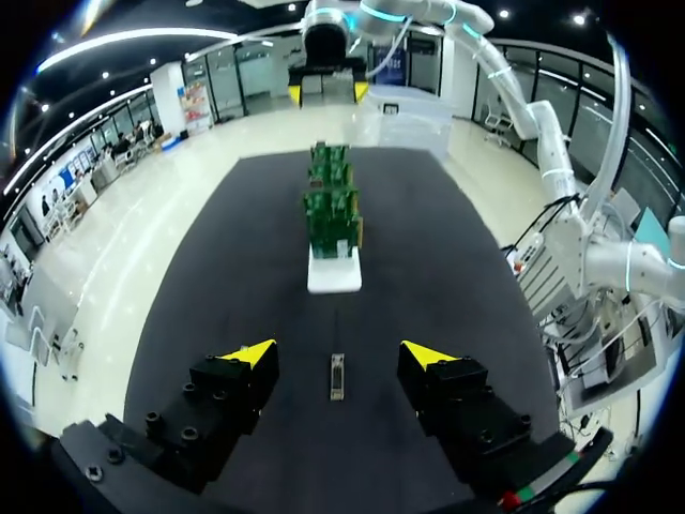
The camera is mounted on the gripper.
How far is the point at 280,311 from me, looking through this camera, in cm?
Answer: That's 30.7 centimeters.
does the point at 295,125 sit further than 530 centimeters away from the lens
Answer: no
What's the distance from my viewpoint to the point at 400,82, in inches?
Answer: About 139.6 inches from the camera.
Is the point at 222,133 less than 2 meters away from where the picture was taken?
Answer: no
